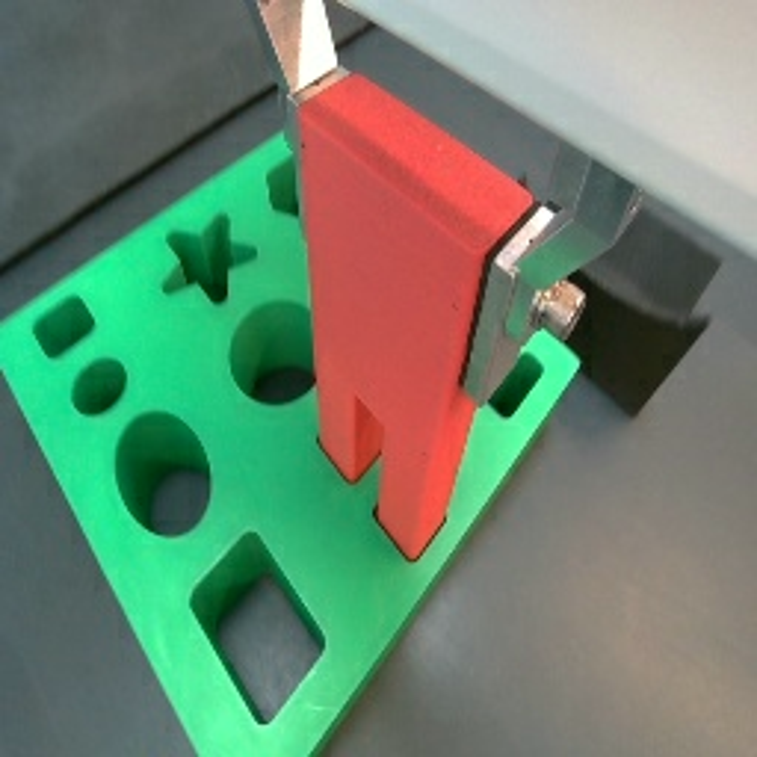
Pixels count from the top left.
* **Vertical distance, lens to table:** 0.252 m
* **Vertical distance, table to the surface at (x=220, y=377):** 0.048 m
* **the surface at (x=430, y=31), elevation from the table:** 0.211 m
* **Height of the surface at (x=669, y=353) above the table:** 0.052 m
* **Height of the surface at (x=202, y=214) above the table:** 0.045 m
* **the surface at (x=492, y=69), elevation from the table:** 0.211 m
